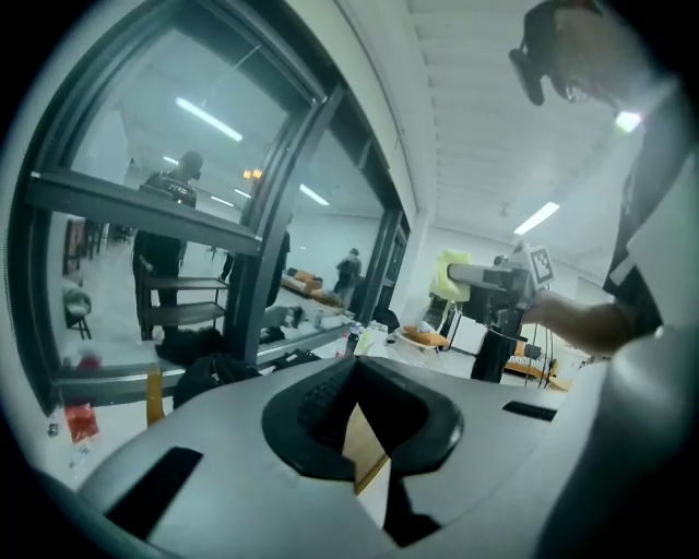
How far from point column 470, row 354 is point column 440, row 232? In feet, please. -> 9.2 ft
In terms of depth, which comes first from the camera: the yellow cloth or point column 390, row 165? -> the yellow cloth
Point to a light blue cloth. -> I can't find the light blue cloth in this picture.
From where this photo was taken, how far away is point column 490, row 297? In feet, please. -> 0.7 ft
